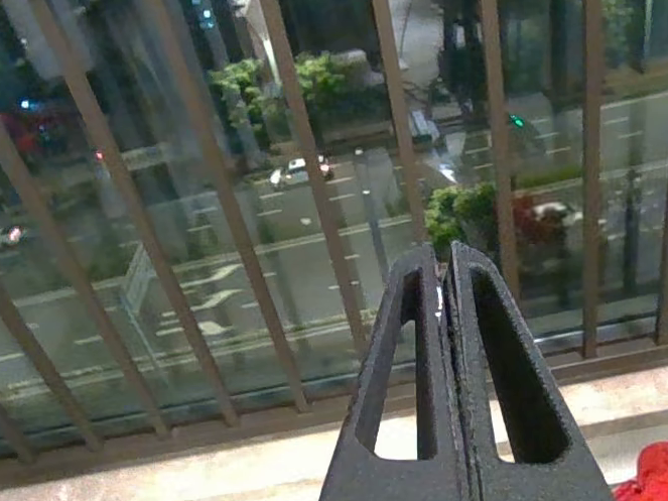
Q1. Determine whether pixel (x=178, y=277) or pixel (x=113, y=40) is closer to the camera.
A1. Pixel (x=113, y=40)

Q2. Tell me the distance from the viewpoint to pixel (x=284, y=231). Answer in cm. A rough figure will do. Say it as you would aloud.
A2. One hundred six centimetres

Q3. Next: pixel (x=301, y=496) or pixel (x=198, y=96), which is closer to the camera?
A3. Pixel (x=198, y=96)

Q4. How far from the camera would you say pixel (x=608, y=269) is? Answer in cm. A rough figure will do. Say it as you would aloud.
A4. One hundred nine centimetres

